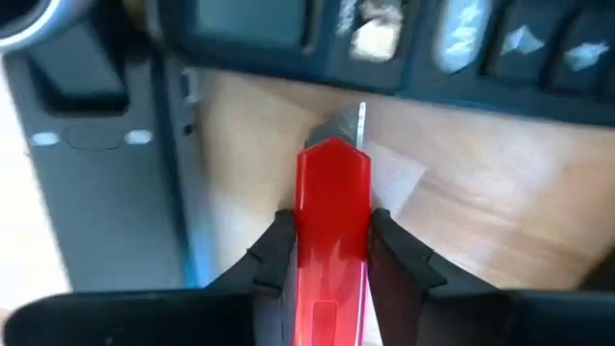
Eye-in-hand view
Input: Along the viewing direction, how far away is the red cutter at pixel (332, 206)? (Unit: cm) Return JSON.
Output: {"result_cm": 9.7}
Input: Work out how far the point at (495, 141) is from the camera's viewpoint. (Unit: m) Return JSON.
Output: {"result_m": 0.102}
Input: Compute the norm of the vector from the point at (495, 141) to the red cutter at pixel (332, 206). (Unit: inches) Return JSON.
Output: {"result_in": 2.3}
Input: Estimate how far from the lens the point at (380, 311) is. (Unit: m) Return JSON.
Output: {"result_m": 0.087}
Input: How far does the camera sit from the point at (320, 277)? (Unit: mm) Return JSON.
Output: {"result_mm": 99}
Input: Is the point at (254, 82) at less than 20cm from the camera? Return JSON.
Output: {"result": true}
